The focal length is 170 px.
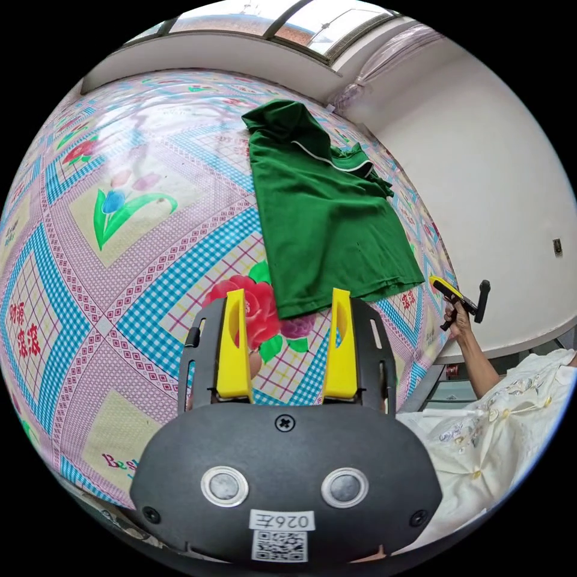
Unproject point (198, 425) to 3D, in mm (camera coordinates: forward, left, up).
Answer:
(42, 33, -46)

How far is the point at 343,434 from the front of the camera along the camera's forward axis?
0.138ft

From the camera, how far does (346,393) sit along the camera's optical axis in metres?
0.061

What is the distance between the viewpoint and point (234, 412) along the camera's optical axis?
0.048m

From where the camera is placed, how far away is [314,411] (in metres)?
0.049

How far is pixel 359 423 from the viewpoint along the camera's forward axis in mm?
45

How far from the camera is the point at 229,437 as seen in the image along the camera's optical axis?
40 millimetres

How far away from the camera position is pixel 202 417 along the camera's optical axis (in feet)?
0.147

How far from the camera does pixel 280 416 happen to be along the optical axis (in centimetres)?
4.8

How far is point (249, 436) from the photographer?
0.041 metres

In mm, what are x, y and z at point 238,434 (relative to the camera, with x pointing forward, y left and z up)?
(41, 18, -46)
